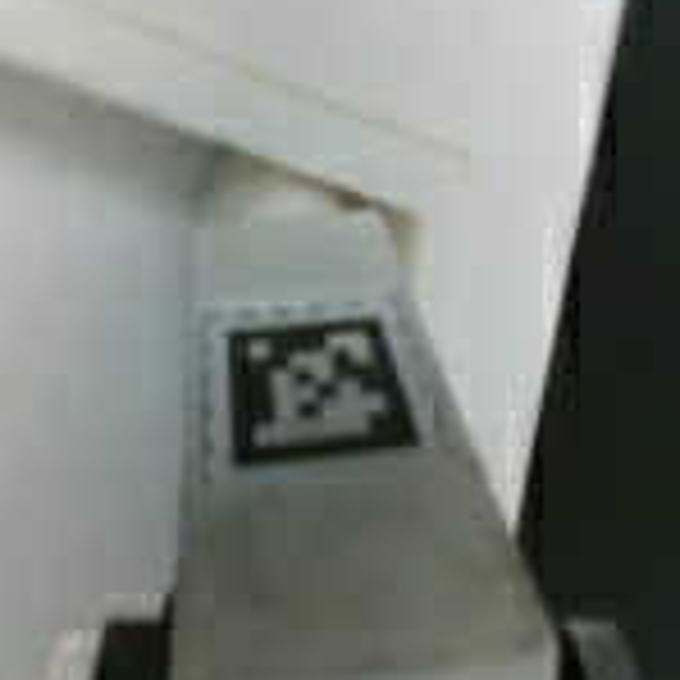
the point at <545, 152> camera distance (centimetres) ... 12.5
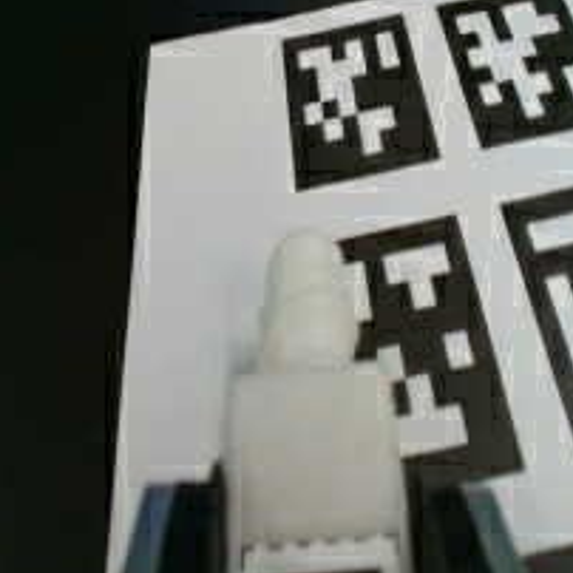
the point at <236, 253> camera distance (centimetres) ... 13.8
